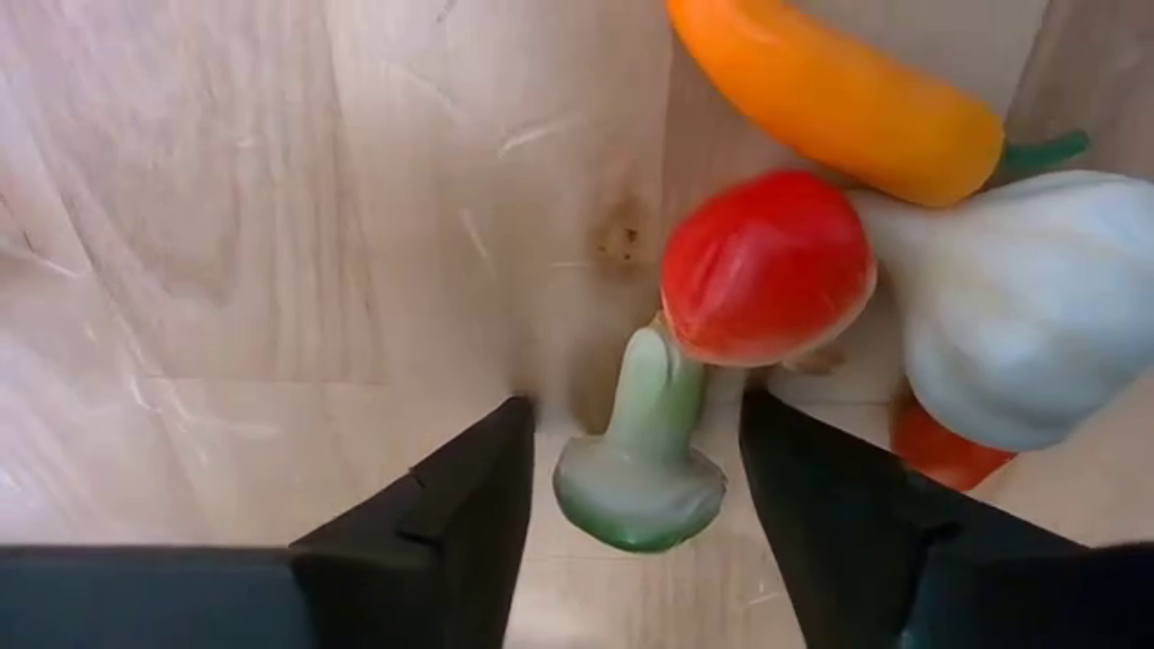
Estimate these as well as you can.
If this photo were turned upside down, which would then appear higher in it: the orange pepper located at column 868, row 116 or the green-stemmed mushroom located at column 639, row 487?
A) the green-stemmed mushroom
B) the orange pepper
A)
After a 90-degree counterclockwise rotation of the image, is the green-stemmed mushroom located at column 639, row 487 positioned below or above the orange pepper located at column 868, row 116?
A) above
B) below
B)
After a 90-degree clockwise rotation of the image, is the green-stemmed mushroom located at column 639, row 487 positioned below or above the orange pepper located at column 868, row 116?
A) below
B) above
B)
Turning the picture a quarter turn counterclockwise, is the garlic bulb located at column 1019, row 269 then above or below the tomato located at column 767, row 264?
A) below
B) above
B)
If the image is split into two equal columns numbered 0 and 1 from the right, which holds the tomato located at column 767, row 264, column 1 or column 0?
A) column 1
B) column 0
B)
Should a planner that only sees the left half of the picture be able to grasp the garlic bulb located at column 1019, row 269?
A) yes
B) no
B)
